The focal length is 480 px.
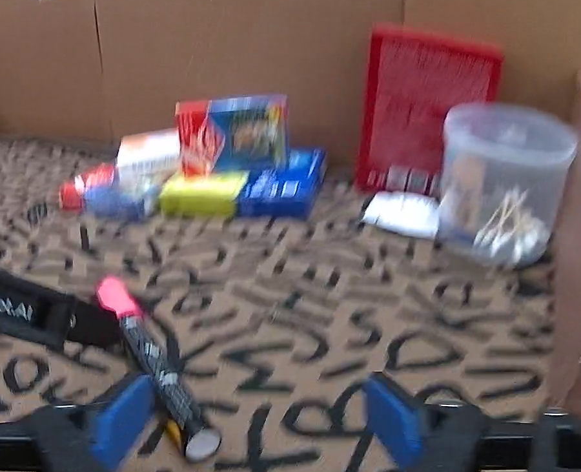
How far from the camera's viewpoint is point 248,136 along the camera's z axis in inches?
15.45

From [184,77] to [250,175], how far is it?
162mm

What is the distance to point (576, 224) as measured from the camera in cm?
24.9

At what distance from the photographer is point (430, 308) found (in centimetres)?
27.0

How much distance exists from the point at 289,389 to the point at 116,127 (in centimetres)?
44.6

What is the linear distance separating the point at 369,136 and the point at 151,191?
184 mm

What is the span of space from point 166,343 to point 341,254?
5.27 inches

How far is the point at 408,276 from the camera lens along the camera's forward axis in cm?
29.9

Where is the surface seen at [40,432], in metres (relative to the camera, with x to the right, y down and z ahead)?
(-0.046, 0.036, 0.075)

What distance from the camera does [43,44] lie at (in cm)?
53.6

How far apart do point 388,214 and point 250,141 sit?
0.419 ft

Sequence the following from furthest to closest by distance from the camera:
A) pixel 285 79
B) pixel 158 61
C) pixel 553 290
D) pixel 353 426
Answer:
1. pixel 158 61
2. pixel 285 79
3. pixel 553 290
4. pixel 353 426

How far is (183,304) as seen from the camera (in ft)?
0.907

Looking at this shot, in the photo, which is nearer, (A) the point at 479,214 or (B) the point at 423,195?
(A) the point at 479,214

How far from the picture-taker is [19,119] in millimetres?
618

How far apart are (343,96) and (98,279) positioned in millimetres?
269

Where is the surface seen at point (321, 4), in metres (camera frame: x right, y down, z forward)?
(0.029, -0.207, 0.398)

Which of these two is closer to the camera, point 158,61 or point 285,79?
point 285,79

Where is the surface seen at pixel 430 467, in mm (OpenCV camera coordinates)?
(23, 37, 69)

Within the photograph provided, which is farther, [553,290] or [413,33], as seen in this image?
[413,33]

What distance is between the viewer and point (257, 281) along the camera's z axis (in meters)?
0.295

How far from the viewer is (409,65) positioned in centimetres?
34.3

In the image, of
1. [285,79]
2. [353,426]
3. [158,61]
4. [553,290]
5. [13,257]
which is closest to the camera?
[353,426]
